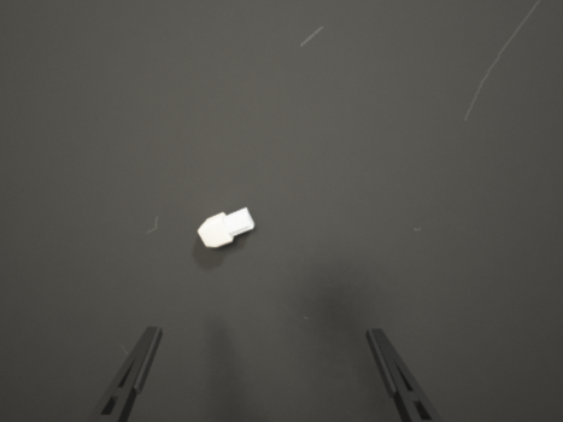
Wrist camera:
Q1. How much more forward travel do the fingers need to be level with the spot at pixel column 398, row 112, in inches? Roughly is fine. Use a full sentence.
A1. The approach depth from the fingertips to the spot at pixel column 398, row 112 is about 3 inches.

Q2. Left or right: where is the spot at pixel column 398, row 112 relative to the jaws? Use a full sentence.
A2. To center on the spot at pixel column 398, row 112, the arm must translate right.

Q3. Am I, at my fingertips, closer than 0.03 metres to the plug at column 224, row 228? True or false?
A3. false

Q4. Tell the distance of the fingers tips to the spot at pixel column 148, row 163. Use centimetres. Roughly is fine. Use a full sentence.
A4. From the end effector fingertips to the spot at pixel column 148, row 163 it is 12 centimetres.

